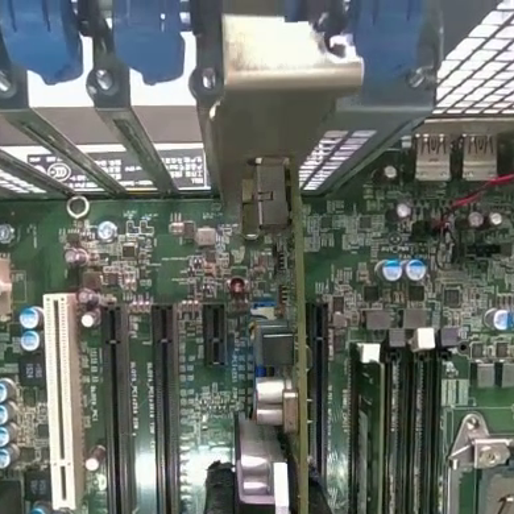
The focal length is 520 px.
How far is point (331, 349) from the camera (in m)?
0.214
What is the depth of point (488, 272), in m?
0.213
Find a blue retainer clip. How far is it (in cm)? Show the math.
Pixel: (37, 33)
Edge pixels: (4, 42), (81, 42)
Size in the image = 81 - 4 = 77 px
Physical size ≈ 1.3 cm
Depth = focal length · physical size / size in the image = 520 · 1.3 / 77 = 8.8 cm
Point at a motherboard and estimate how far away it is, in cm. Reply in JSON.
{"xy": [183, 343], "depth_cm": 21.3}
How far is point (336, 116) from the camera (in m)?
0.106
